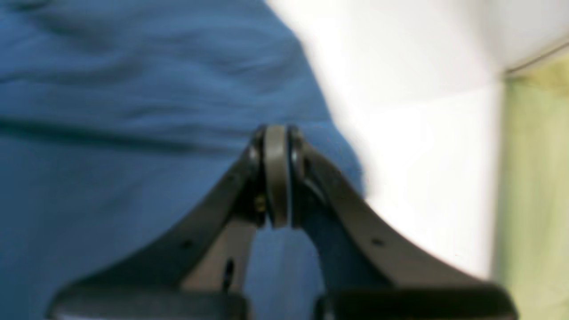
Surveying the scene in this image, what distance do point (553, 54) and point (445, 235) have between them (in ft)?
0.840

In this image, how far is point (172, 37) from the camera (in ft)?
0.695

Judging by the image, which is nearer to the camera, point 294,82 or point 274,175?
point 274,175

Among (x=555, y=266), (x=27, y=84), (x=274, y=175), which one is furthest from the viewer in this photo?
(x=555, y=266)

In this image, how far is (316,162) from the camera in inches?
3.56

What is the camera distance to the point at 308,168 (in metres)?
0.089

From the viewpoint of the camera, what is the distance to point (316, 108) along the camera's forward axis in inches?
8.95

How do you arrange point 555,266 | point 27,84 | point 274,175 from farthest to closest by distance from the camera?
point 555,266 → point 27,84 → point 274,175

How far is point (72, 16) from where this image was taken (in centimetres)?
19.2

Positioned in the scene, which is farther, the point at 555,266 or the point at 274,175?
the point at 555,266

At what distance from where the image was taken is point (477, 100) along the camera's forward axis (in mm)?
257

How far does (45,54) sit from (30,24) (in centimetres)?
2.8

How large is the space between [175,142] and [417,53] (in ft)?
0.825

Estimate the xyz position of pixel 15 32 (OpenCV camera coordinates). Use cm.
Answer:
(-20.6, -9.8, 18.1)

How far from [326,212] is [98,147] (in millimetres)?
201

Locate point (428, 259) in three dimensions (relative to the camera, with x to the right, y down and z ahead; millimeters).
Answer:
(31, 22, 53)

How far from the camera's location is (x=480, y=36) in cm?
26.7

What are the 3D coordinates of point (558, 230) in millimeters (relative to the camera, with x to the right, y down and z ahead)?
(290, 74, 253)

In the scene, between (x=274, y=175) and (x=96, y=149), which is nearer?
(x=274, y=175)

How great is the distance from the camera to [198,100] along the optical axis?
0.684ft

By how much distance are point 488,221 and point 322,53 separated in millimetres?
235

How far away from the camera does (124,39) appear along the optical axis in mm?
197

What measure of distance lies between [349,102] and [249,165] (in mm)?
172
